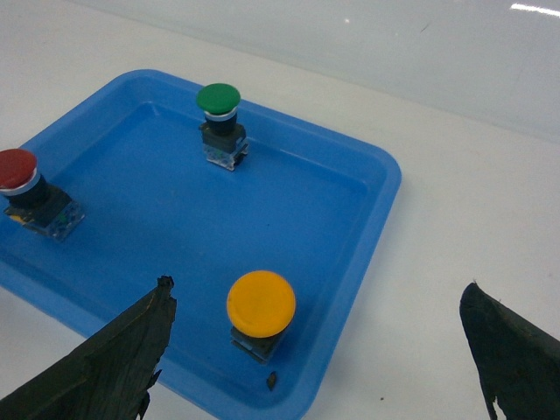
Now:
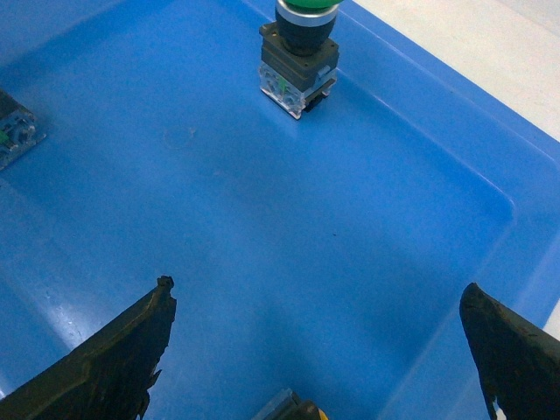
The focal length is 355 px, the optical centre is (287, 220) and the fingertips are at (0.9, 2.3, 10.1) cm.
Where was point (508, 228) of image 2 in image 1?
[366, 197]
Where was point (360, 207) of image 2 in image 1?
[280, 207]
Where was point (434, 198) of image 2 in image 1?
[322, 192]
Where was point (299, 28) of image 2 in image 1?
[219, 122]
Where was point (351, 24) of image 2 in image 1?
[248, 112]
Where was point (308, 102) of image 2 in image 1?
[236, 159]
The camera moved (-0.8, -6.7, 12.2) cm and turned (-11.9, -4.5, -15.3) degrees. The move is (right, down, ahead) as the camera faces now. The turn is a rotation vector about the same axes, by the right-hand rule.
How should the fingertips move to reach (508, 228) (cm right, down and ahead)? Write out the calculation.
Same point in image 1: (366, 197)
Lens distortion: small
Without the rotation = (366, 197) rotated by (11.9, 4.5, 15.3) degrees = (412, 147)
Parallax in x = 412 − 508 = -96 px
Pixels from centre = 412 − 287 = 125 px
Depth = (focal length × move right − pixels from centre × move ahead) / parallax = (355 × (-0.8) − 125 × 12.2) / (-96) = (-284 − 1525) / (-96) = -1809 / (-96) = 18.8 cm
Right of the camera = (x − centre x) × depth / focal length = (508 − 287) × 18.8 / 355 = 11.7 cm
Down from the camera = (y − centre y) × depth / focal length = (228 − 220) × 18.8 / 355 = 0.4 cm
From the fingertips = (right, down, depth) − fingertips = (11.7, 0.4, 18.8) − (0.9, 2.3, 10.1) = (10.8, -1.9, 8.7) cm
Would closing now pinch that exact spot? no
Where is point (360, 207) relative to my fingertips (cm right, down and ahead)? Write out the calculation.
Same point in image 1: (280, 207)
Lens distortion: small
Without the rotation = (280, 207) rotated by (11.9, 4.5, 15.3) degrees = (322, 135)
Parallax in y = 135 − 207 = -72 px
Pixels from centre = 135 − 220 = -85 px
Depth = (focal length × move down − pixels from centre × move ahead) / parallax = (355 × (-6.7) − (-85) × 12.2) / (-72) = (-2378.5 − (-1037)) / (-72) = -1341.5 / (-72) = 18.6 cm
Right of the camera = (x − centre x) × depth / focal length = (360 − 287) × 18.6 / 355 = 3.8 cm
Down from the camera = (y − centre y) × depth / focal length = (207 − 220) × 18.6 / 355 = -0.7 cm
From the fingertips = (right, down, depth) − fingertips = (3.8, -0.7, 18.6) − (0.9, 2.3, 10.1) = (2.9, -3.0, 8.5) cm
Would closing now pinch that exact spot? no
